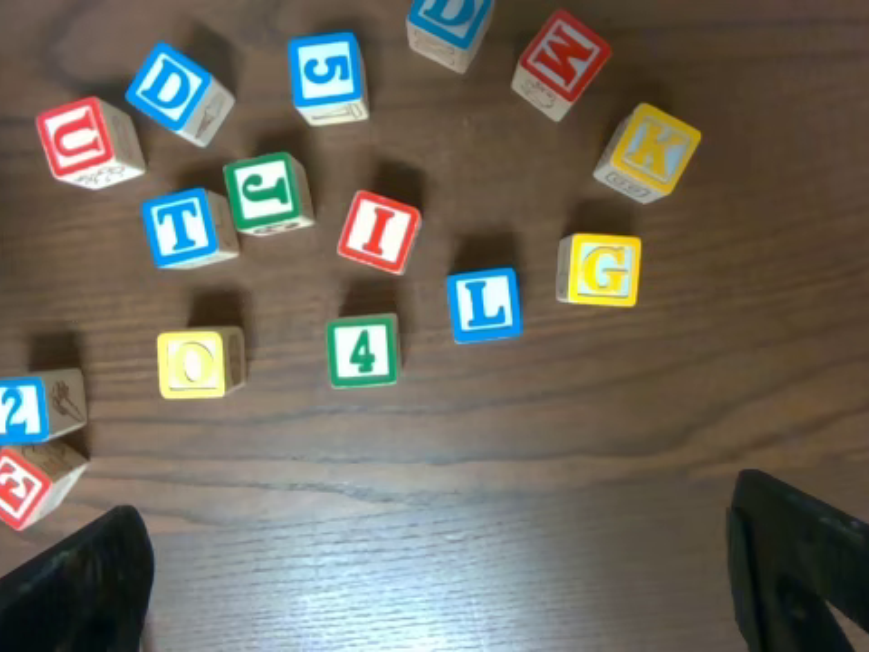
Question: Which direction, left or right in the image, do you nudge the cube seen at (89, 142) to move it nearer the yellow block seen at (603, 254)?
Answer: right

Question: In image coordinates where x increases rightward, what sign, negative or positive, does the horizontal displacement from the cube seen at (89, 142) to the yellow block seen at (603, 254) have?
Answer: positive

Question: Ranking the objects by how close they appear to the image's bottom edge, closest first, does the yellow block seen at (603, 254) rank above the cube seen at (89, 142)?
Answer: yes

